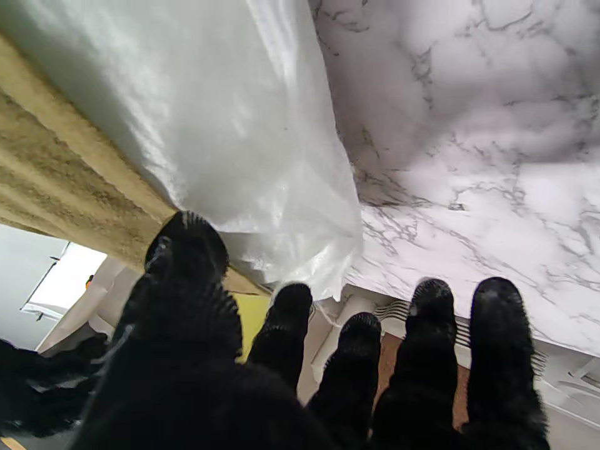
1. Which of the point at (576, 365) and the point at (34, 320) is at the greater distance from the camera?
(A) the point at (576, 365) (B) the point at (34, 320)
(B) the point at (34, 320)
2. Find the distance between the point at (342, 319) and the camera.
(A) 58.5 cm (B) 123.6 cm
(A) 58.5 cm
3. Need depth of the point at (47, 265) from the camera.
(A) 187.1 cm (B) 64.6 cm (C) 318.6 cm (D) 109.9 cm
(C) 318.6 cm
